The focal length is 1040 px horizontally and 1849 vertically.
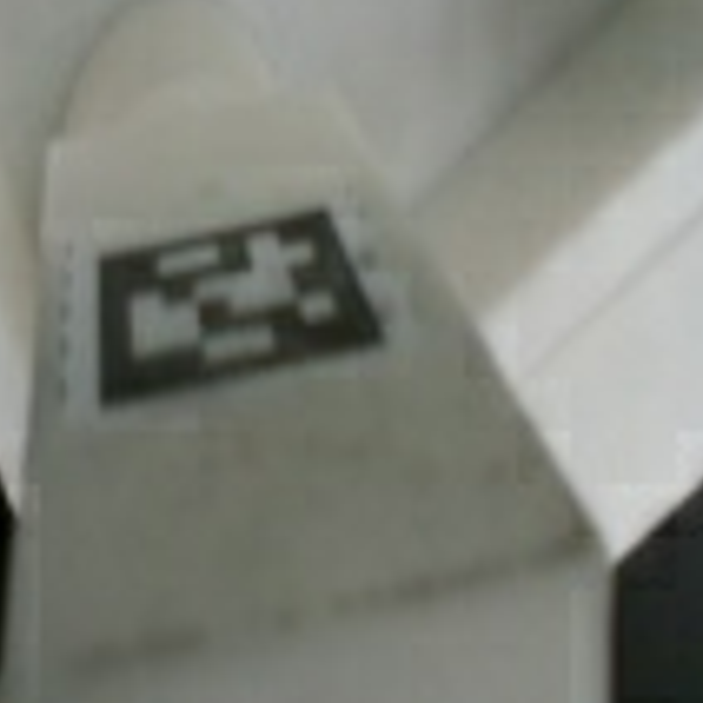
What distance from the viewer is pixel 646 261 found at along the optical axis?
0.441 feet

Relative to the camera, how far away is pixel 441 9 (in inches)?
5.81

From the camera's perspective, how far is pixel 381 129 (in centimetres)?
14.9

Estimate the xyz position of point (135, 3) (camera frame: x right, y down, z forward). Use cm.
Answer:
(-2.8, -2.6, 13.6)

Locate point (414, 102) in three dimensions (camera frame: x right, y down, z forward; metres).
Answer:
(0.009, -0.020, 0.150)

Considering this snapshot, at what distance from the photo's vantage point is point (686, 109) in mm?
135

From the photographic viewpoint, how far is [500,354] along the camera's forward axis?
133mm

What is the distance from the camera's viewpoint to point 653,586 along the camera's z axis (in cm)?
18.3

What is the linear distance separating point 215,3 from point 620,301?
0.183 feet

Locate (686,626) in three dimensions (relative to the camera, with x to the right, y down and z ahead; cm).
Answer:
(5.5, 2.6, 18.7)

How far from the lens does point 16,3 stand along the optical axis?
131mm

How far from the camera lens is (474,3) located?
149mm

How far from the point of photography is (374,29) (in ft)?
0.478
